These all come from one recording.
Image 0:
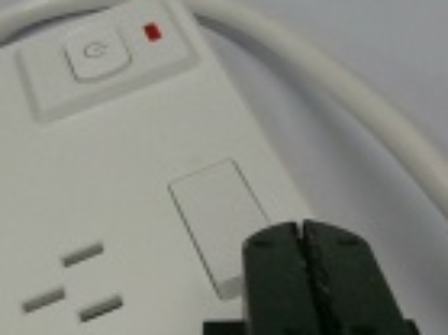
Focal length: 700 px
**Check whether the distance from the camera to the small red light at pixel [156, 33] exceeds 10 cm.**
yes

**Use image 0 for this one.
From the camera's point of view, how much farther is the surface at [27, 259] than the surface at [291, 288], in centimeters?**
4.5 cm

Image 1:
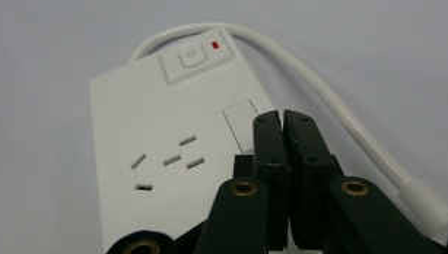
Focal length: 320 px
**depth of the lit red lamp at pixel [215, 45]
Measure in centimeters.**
17.3 cm

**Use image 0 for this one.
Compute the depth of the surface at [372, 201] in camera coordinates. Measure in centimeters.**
15.7 cm

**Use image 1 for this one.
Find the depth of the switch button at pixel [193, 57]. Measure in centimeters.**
17.1 cm

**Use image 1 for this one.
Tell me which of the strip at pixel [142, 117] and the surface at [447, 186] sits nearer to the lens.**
the surface at [447, 186]

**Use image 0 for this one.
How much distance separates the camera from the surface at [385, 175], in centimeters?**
16.2 cm

